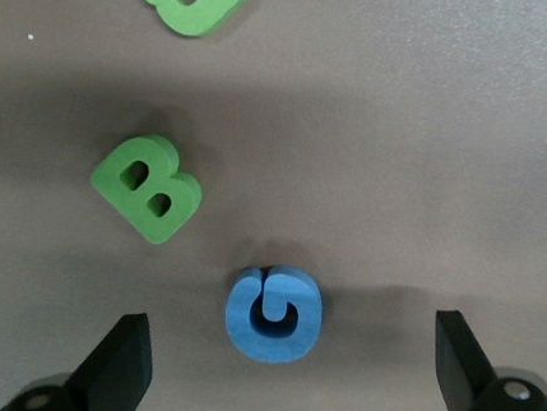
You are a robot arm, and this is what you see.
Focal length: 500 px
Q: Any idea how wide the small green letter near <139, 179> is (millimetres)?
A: I'd estimate 31 mm.
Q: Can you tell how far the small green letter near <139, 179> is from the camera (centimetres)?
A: Approximately 15.8 cm.
